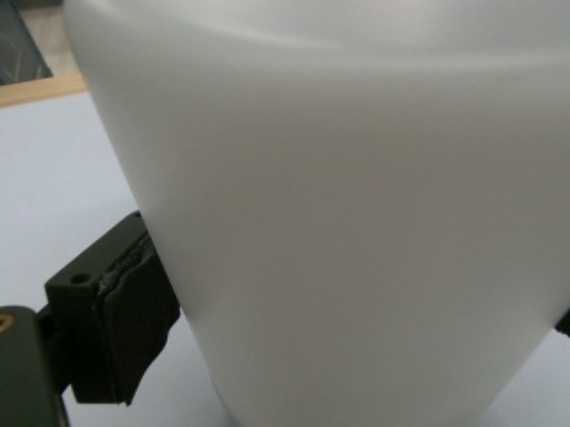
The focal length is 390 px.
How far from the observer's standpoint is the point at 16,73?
4.664 ft

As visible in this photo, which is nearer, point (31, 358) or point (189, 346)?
point (31, 358)

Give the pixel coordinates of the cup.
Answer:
(383, 221)

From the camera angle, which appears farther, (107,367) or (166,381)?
(166,381)

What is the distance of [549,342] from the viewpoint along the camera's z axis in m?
0.134

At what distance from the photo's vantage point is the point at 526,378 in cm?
12.6

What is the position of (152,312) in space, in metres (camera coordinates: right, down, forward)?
(-0.026, 0.020, 0.079)

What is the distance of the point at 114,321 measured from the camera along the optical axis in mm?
70

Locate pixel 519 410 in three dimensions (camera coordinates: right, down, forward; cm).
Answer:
(7.6, 6.4, 12.0)

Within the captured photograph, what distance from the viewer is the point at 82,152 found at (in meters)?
0.239

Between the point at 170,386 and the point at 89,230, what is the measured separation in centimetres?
9.3

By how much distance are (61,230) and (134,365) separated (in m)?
0.143

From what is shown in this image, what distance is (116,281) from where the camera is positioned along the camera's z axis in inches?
2.80

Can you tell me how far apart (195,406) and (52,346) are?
3.05 inches

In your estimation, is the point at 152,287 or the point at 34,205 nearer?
the point at 152,287

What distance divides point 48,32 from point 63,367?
8.707ft

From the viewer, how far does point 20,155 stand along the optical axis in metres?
0.241

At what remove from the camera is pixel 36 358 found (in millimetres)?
57
